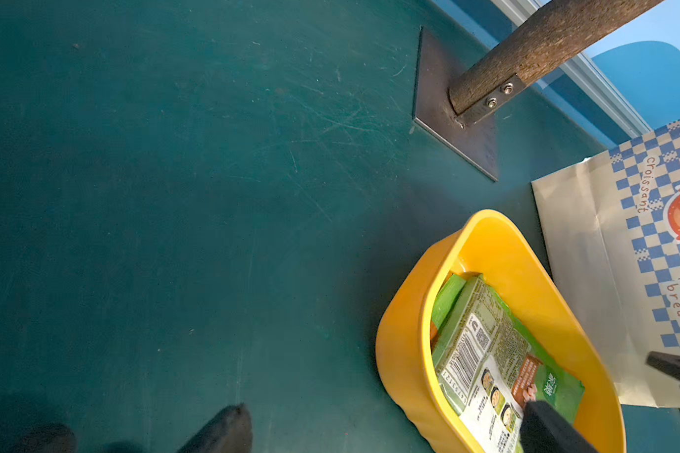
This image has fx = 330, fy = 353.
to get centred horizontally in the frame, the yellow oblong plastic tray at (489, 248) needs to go left.
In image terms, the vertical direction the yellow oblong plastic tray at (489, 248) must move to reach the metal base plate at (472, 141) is up.
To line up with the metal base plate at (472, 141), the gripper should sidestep right.
